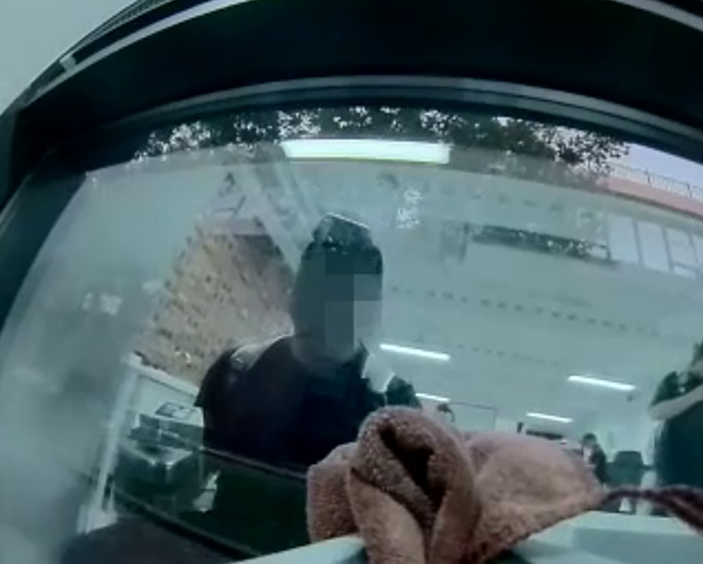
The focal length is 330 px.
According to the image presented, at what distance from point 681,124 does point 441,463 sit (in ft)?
1.029

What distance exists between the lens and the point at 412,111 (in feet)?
0.954

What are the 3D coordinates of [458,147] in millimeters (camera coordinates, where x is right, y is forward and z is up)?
(93, 300, 128)

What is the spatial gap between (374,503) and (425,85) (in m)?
0.298

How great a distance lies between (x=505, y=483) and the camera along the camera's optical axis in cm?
7.3

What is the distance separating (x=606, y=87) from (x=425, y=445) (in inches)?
11.28

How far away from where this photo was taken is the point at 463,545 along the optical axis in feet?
0.214

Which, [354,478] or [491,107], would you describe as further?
[491,107]

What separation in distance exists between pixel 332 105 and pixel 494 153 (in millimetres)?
153

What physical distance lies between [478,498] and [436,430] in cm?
2.2

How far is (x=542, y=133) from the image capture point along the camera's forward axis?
25.4cm

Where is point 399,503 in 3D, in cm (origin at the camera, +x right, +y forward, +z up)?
(1.0, 7.6, -5.8)

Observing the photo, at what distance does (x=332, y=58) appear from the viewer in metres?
0.278

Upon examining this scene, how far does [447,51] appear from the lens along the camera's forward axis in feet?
0.784

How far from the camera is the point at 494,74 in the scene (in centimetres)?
23.7

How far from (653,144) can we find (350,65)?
259 millimetres

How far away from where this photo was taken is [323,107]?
0.319m

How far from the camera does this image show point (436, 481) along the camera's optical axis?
76 millimetres

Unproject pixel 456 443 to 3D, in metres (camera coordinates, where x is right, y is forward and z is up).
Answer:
(0.027, 0.079, -0.043)
